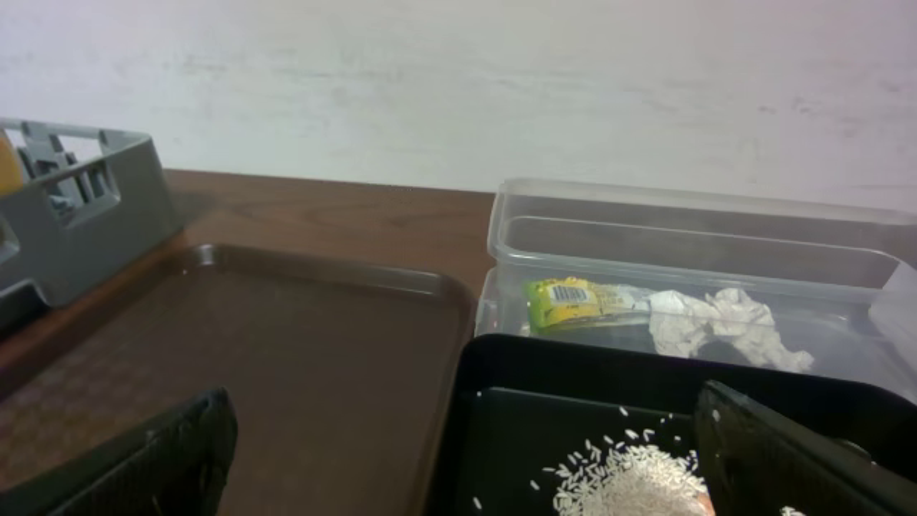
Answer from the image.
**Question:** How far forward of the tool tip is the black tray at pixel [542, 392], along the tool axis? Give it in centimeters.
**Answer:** 17.9 cm

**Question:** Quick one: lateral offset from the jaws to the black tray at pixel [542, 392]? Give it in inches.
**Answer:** 2.3 in right

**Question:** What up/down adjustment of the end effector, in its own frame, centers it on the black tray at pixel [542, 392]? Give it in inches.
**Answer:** 5.7 in down

